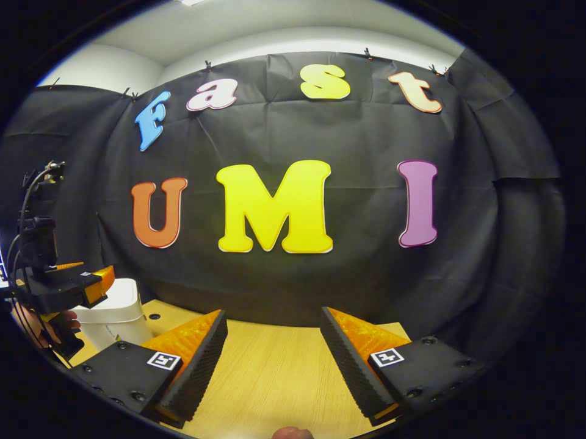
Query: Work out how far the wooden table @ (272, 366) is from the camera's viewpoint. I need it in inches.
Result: approximately 16.3 inches
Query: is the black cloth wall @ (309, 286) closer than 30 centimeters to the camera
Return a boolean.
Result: false
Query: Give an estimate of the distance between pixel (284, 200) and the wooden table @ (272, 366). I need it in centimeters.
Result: approximately 56.6 centimeters
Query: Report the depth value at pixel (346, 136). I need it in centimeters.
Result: approximately 56.7 centimeters
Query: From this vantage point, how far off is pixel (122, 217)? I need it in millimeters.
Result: approximately 639 millimeters
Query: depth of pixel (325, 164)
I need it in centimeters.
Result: approximately 55.8 centimeters
